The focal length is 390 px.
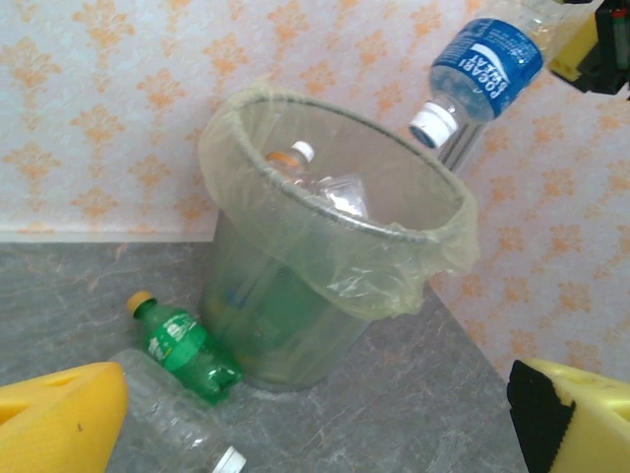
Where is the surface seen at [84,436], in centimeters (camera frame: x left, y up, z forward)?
(4.7, -4.1, 7.9)

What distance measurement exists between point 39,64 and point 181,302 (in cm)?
32.6

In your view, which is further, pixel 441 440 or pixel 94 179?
pixel 94 179

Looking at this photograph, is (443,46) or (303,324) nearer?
(303,324)

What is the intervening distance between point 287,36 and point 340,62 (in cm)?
9.4

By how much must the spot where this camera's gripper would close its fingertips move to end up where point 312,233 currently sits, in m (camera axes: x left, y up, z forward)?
(-0.001, 0.038, 0.215)

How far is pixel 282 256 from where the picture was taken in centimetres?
33.7

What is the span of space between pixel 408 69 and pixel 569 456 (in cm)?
65.6

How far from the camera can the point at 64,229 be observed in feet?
1.863

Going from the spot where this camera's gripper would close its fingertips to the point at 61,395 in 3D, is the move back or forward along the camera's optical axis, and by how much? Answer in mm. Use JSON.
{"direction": "back", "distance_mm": 20}

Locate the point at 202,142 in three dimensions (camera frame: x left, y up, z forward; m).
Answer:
(0.108, 0.095, 0.386)

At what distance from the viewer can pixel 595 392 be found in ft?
0.236

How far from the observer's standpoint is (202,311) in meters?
0.486

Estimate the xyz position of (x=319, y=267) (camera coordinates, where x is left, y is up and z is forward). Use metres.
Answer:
(-0.008, -0.025, 0.324)

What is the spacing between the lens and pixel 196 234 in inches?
25.78

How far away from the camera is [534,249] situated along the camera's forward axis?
26.27 inches

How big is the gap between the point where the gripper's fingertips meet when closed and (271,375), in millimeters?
385

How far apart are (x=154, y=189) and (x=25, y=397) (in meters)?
0.560

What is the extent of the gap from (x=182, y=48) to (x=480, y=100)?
1.239 ft

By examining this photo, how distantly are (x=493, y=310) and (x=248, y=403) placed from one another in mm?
506

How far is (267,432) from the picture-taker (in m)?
0.434

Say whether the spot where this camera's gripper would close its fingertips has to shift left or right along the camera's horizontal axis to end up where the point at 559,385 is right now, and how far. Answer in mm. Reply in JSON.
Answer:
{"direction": "right", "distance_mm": 47}

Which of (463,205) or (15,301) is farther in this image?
(15,301)

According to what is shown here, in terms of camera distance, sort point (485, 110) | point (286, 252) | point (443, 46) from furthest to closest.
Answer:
point (443, 46) → point (286, 252) → point (485, 110)

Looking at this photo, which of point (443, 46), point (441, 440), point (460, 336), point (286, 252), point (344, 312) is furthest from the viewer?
point (460, 336)

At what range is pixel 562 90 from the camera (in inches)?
24.67

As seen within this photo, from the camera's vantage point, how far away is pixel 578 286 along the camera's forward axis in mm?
608
